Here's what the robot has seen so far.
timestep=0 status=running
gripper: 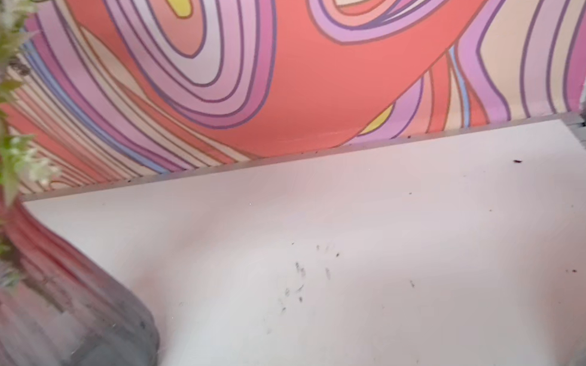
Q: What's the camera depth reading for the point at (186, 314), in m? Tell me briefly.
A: Its depth is about 0.375 metres.
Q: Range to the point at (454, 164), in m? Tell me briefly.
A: Around 0.447 metres.
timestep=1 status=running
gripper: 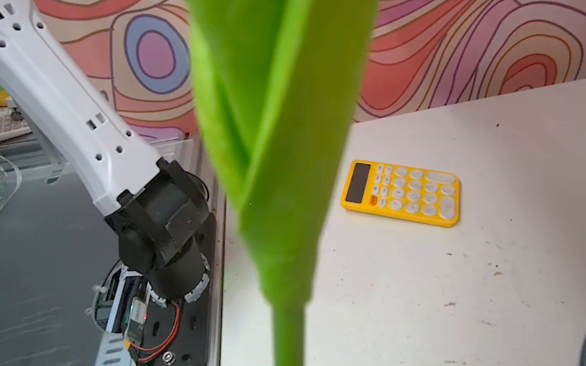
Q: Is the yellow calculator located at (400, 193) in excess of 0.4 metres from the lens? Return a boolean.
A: True
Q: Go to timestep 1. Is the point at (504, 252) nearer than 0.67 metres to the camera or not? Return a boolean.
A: True
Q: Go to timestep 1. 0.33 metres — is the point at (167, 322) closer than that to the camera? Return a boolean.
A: False
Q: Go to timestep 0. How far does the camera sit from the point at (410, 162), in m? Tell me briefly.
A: I'd say 0.463 metres.
